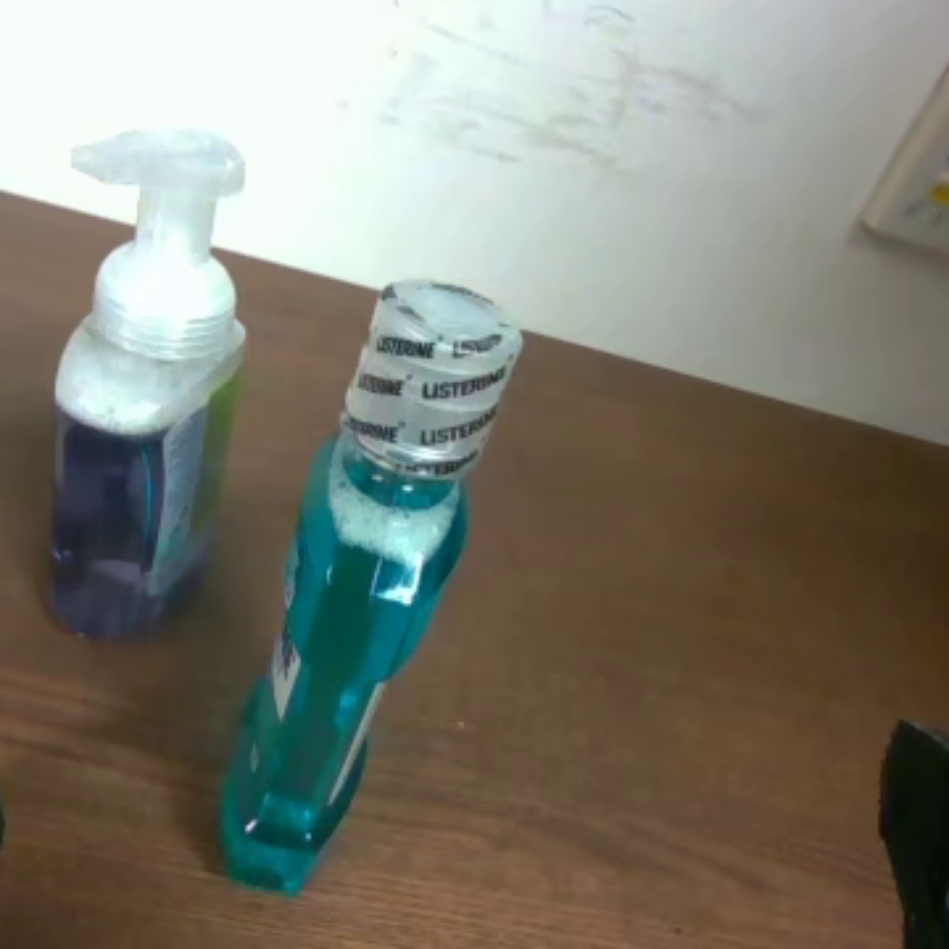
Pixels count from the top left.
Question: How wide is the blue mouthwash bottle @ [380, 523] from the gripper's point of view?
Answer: Best guess: 3.6 centimeters.

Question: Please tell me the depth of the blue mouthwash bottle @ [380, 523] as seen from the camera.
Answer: Roughly 18.5 centimeters from the viewpoint.

